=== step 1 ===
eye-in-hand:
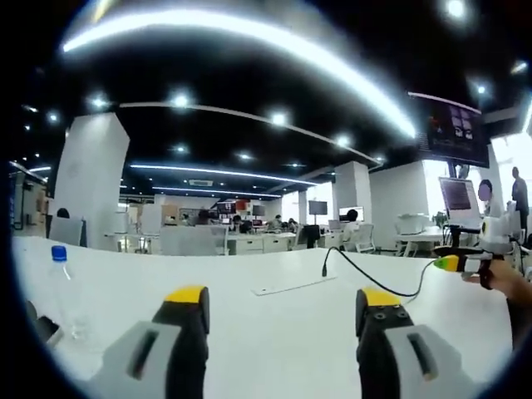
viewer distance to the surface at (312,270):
0.66 metres
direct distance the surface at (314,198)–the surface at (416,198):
3.65 metres
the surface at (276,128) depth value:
3.42 metres
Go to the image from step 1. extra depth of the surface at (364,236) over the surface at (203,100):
0.75 metres
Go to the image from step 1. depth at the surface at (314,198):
6.43 metres
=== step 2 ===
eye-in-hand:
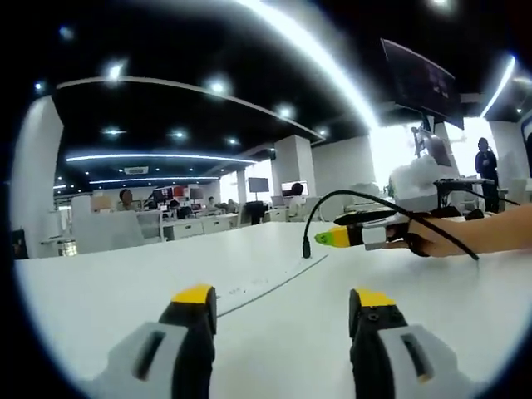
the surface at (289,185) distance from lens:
4.09 metres
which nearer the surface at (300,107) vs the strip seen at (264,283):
the strip seen at (264,283)
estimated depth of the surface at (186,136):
3.79 metres
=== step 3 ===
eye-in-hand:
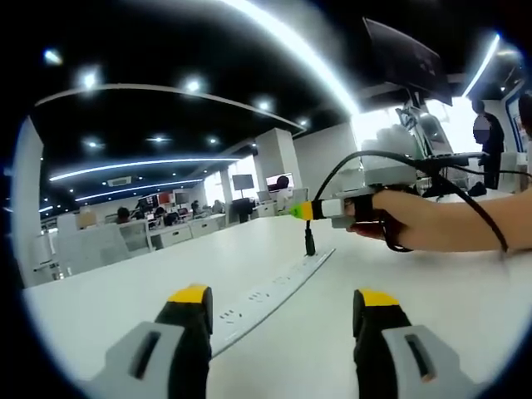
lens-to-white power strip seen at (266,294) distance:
0.19 metres
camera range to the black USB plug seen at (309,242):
0.29 metres
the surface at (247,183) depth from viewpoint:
4.14 metres
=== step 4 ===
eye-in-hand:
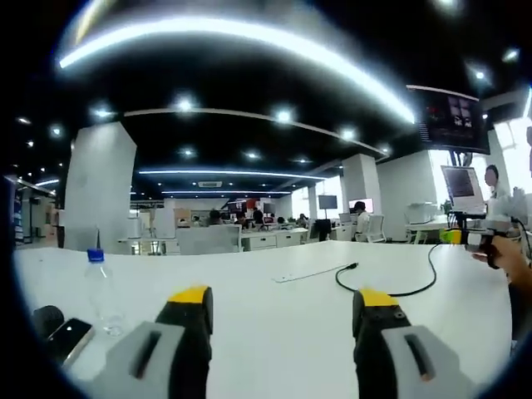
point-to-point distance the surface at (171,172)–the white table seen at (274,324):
5.32 metres
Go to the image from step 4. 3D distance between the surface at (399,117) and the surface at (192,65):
3.84 metres
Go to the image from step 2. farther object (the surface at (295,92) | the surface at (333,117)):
the surface at (333,117)
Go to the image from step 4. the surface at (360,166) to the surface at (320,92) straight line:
2.42 metres
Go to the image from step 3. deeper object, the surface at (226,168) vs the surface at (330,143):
the surface at (226,168)
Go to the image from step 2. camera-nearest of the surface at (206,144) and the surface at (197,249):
the surface at (197,249)
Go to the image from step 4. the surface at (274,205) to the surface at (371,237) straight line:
3.33 metres
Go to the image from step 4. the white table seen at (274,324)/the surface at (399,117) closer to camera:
the white table seen at (274,324)
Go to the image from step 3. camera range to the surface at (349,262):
0.23 metres
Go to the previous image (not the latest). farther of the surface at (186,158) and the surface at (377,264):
the surface at (186,158)
